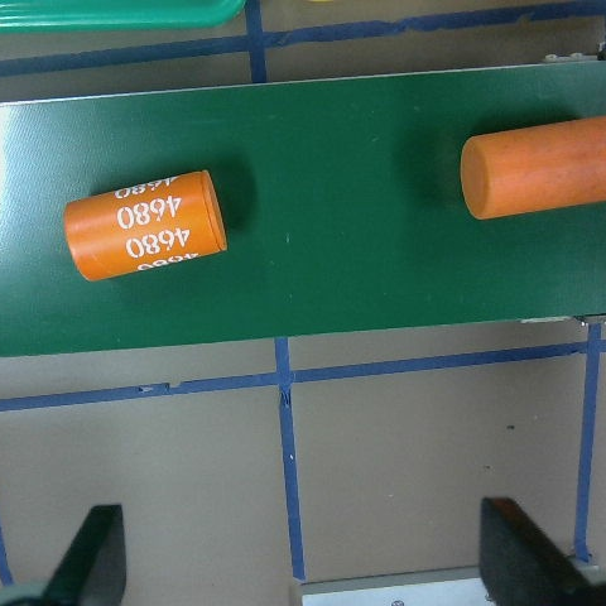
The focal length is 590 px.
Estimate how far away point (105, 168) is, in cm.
33.8
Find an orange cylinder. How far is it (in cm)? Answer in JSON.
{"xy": [587, 160], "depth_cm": 30.8}
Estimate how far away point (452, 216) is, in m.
0.348
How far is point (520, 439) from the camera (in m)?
0.469
